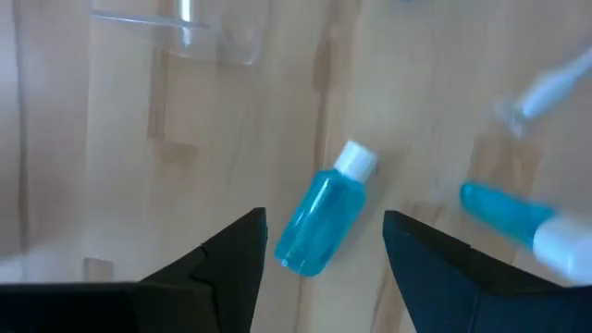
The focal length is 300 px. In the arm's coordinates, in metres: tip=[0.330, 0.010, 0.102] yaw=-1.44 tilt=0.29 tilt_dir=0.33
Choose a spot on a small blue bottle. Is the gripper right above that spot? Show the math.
Small blue bottle: at (324, 222)
Going straight down, the gripper lands at: (323, 195)
Offset right in the picture ≈ 0.001 m
Offset up in the picture ≈ -0.015 m
Picture right, in the arm's axes = (cos(yaw), sin(yaw)) = (cos(-1.44), sin(-1.44)) = (0.130, -0.991)
Picture up, in the arm's axes = (-sin(yaw), cos(yaw)) = (0.991, 0.130)
Move = offset right × picture right + offset up × picture up = 0.001 × (0.130, -0.991) + (-0.015) × (0.991, 0.130) = (-0.015, -0.003) m
Goal = tip + move = (0.330, 0.010) + (-0.015, -0.003) = (0.315, 0.007) m
Length of the move = √((-0.015)² + (-0.003)²) = 0.015 m
Lined up (within 0.02 m)? 0.015 < 0.02, so yes
